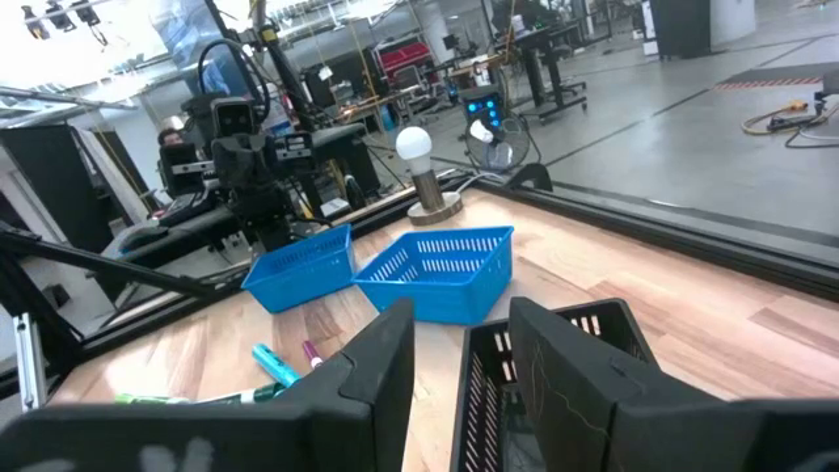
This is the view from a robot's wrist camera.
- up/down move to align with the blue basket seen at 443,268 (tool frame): 6.3 inches down
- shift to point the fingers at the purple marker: 5.2 inches left, 8.5 inches down
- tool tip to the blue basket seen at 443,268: 16.0 inches
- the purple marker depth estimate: 18.2 inches
